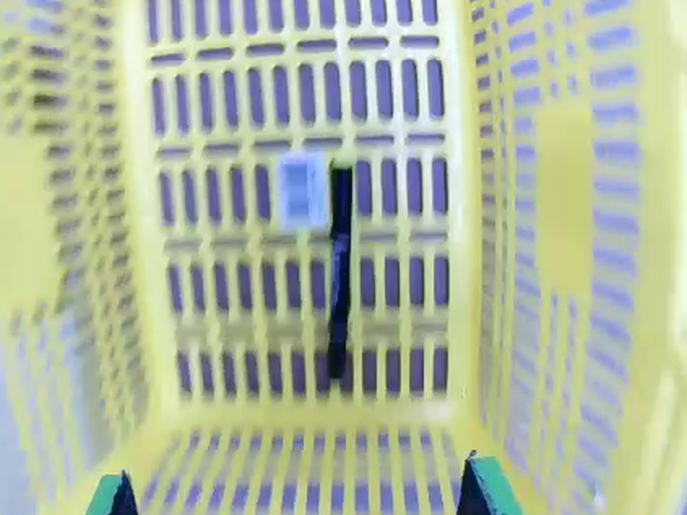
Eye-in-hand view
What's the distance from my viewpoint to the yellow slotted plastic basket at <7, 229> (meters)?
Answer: roughly 0.206 m
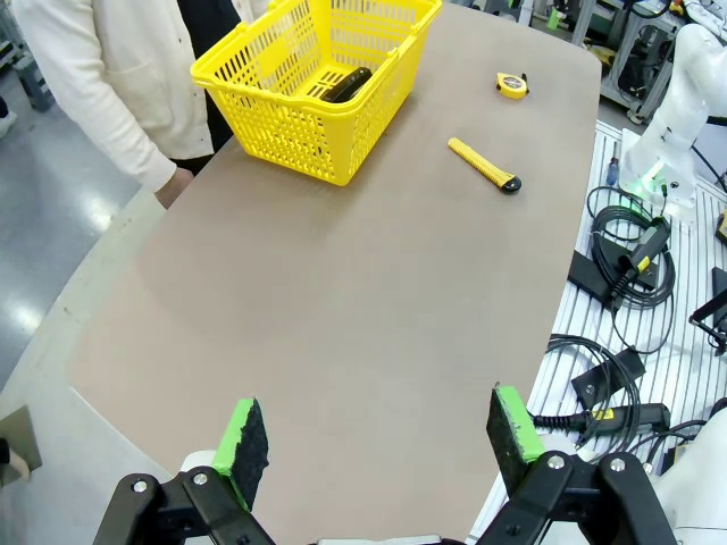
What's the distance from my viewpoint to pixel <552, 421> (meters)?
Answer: roughly 0.573 m
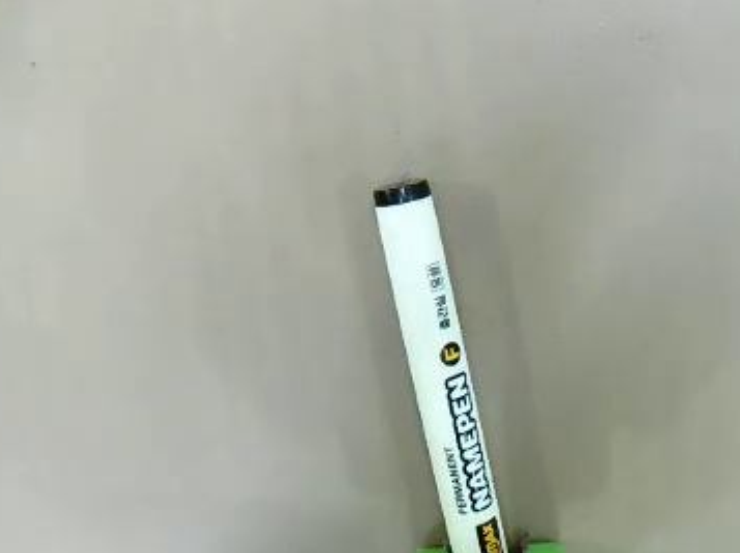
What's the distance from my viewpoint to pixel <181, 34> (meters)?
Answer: roughly 0.134 m
